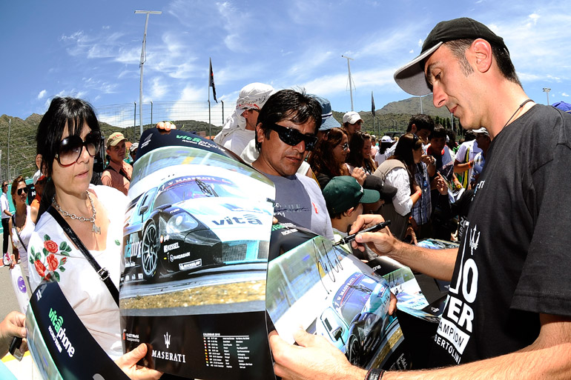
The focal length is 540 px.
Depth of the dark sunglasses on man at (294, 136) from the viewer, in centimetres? 159.1 centimetres
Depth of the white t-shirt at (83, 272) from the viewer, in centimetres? 128.9 centimetres
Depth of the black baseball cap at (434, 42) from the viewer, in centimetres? 121.3 centimetres
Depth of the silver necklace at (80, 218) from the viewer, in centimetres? 142.4 centimetres
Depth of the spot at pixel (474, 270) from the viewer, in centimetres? 105.0 centimetres
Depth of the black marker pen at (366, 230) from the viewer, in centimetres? 118.7 centimetres
